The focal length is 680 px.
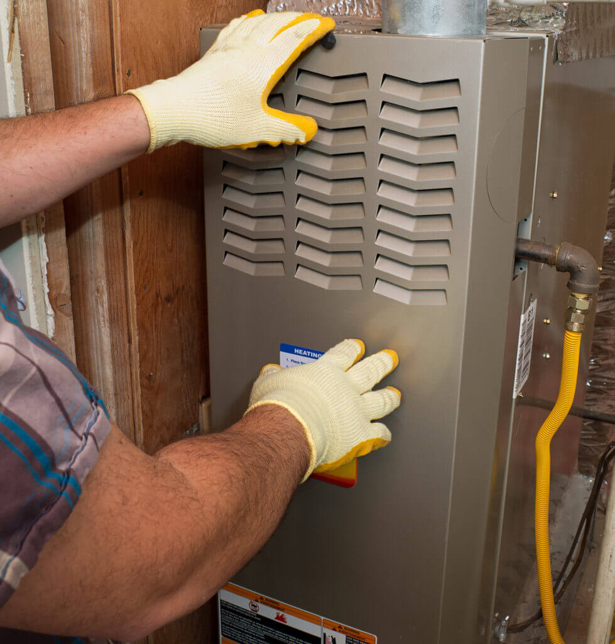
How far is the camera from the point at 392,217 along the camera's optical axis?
776 millimetres

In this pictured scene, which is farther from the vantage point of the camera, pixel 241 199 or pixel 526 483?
pixel 526 483

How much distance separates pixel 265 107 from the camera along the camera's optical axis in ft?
2.61

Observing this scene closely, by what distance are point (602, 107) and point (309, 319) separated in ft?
2.06

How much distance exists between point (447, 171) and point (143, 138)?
1.16 ft

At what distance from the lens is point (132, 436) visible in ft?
3.38

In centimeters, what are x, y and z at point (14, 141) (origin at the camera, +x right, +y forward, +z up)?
(-33, 77, 20)

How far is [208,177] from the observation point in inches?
36.0

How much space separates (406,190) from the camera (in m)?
0.76

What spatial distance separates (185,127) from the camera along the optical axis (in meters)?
0.81

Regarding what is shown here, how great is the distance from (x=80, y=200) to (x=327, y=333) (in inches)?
14.7

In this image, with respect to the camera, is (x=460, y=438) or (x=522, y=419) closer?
(x=460, y=438)

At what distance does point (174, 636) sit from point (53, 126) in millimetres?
840

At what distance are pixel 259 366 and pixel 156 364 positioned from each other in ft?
0.57

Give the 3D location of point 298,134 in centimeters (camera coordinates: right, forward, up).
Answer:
(-1, 78, 21)

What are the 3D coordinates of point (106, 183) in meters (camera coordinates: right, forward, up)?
(-0.27, 0.91, 0.18)

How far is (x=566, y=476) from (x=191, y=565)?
3.60ft

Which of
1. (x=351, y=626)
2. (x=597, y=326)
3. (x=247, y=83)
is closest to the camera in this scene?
(x=247, y=83)

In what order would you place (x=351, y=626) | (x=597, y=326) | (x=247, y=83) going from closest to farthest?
(x=247, y=83), (x=351, y=626), (x=597, y=326)

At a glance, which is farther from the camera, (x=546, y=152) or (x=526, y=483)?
(x=526, y=483)

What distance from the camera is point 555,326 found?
1104 mm

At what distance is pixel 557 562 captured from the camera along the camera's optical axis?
1.46m

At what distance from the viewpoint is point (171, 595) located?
620mm
